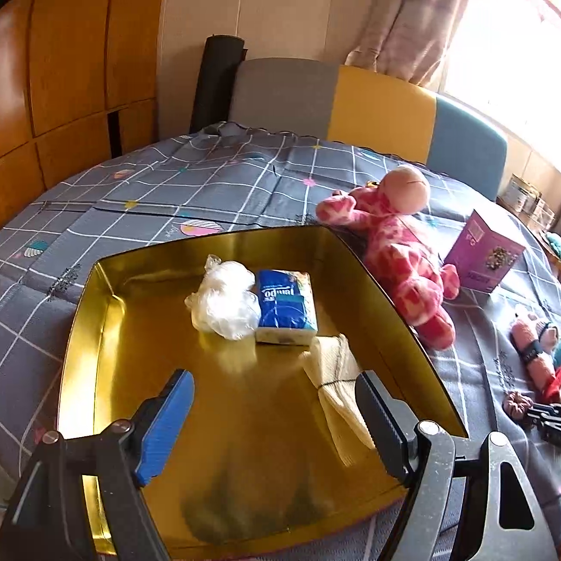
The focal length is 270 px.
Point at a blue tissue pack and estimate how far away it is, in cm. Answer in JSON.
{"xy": [284, 293], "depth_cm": 24.6}
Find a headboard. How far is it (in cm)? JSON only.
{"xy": [382, 114], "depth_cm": 70.1}
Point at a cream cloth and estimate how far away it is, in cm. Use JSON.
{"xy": [329, 363], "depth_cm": 20.1}
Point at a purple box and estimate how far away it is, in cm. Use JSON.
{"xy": [485, 252], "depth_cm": 29.6}
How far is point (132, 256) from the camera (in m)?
0.258
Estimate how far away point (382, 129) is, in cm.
73.2
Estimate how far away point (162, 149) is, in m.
0.642
